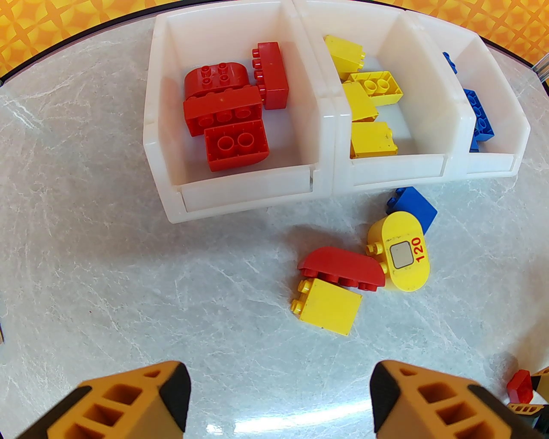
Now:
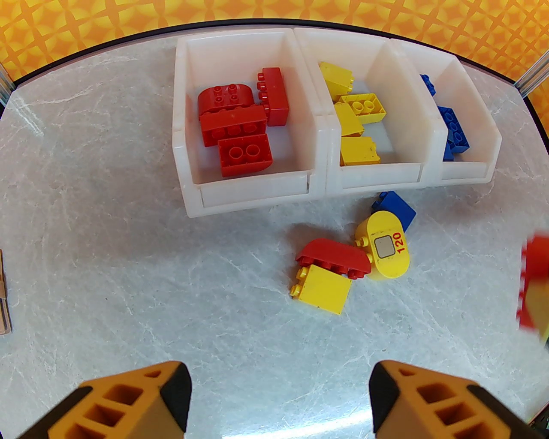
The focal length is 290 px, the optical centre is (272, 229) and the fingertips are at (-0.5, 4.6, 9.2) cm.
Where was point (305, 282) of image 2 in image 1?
[307, 299]
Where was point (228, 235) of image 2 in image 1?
[219, 240]
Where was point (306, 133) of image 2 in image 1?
[308, 118]
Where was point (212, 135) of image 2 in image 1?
[199, 123]
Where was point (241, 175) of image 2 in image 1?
[232, 170]
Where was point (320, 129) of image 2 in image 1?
[325, 114]
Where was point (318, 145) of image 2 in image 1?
[323, 134]
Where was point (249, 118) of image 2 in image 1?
[242, 101]
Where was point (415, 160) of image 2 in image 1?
[437, 150]
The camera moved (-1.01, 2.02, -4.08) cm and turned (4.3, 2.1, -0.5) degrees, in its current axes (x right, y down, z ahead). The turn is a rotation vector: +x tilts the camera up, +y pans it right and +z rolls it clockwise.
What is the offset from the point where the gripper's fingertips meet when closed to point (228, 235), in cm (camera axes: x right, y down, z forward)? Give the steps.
Match in image 1: (219, 240)
Lens distortion: small
Corrected for the turn = (219, 240) rotated by (-4.3, -2.1, 0.5) degrees = (207, 262)
Parallax in y = 262 − 235 = 27 px
Pixels from centre = 262 − 229 = 33 px
Depth = (focal length × move down − pixels from centre × move ahead) ÷ parallax = (290 × 2.02 − 33 × (-4.08)) ÷ 27 = (585.8 − (-134.64)) ÷ 27 = 720.44 ÷ 27 = 26.7 cm
Right of the camera = (x − centre x) × depth ÷ focal length = (228 − 272) × 26.7 ÷ 290 = -4.1 cm
Down from the camera = (y − centre y) × depth ÷ focal length = (235 − 229) × 26.7 ÷ 290 = 0.6 cm
Offset = (right, down, depth) − fingertips = (-4.1, 0.6, 26.7) − (-0.5, 4.6, 9.2) = (-3.6, -4.0, 17.5) cm
Between the fingers? no
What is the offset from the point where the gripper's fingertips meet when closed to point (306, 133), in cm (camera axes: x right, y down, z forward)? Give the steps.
Match in image 1: (308, 118)
Lens distortion: small
Corrected for the turn = (308, 118) rotated by (-4.3, -2.1, 0.5) degrees = (297, 143)
Parallax in y = 143 − 133 = 10 px
Pixels from centre = 143 − 229 = -86 px
Depth = (focal length × move down − pixels from centre × move ahead) ÷ parallax = (290 × 2.02 − (-86) × (-4.08)) ÷ 10 = (585.8 − 350.88) ÷ 10 = 234.92 ÷ 10 = 23.5 cm
Right of the camera ≈ 2.8 cm
Down from the camera ≈ -8.2 cm
Offset = (right, down, depth) − fingertips = (2.8, -8.2, 23.5) − (-0.5, 4.6, 9.2) = (3.3, -12.8, 14.3) cm
Between the fingers? no
